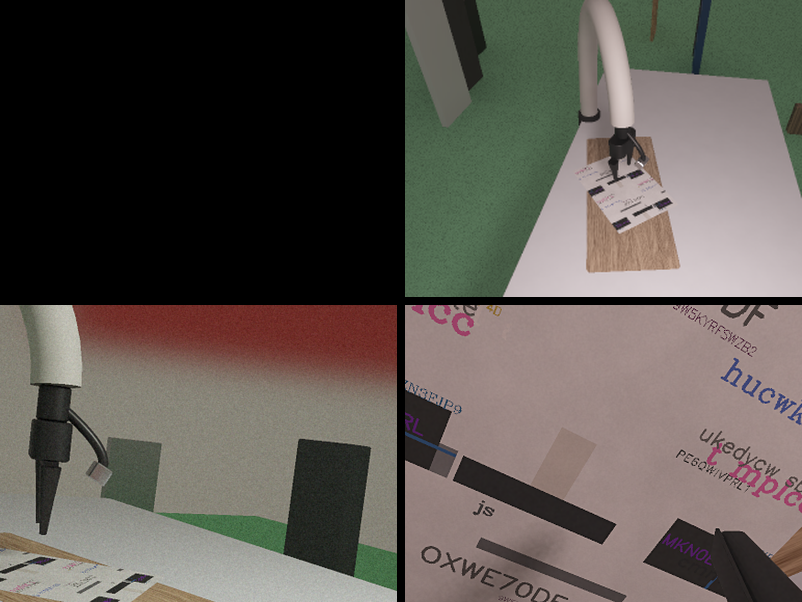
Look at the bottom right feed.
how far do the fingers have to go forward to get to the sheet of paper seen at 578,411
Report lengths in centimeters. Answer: Measured along the approach axis, the fingertips are short of the sheet of paper seen at 578,411 by 5.9 centimeters.
